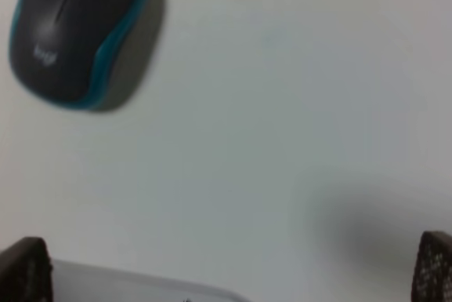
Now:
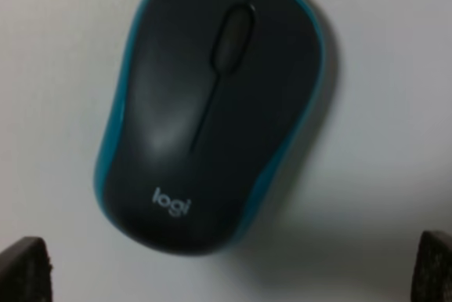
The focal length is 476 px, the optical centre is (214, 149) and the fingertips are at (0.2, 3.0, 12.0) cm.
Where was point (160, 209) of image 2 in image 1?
[38, 59]
